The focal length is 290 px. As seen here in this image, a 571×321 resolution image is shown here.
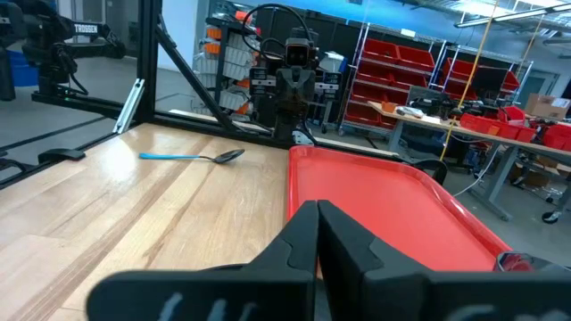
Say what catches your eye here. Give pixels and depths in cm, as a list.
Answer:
- tray (384, 201): 54.8 cm

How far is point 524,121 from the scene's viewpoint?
7.512 ft

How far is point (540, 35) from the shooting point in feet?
13.72

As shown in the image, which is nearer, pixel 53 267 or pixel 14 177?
pixel 53 267

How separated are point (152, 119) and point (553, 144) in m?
2.96

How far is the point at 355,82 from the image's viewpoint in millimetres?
3605

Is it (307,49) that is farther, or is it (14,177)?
(307,49)

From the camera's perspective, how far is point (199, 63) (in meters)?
2.42

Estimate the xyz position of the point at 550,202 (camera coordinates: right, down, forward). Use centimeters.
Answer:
(289.3, 45.7, 312.5)

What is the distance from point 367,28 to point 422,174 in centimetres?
337.0

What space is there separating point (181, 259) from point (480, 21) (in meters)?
5.01

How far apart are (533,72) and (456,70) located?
68.12 inches

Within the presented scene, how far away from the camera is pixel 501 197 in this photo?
3022 mm

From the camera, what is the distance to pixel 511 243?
6.914 ft

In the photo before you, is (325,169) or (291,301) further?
(325,169)

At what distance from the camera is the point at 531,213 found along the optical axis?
2.75 meters

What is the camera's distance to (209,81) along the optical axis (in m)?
2.48

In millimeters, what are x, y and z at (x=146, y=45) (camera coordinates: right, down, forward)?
(-314, -261, 643)
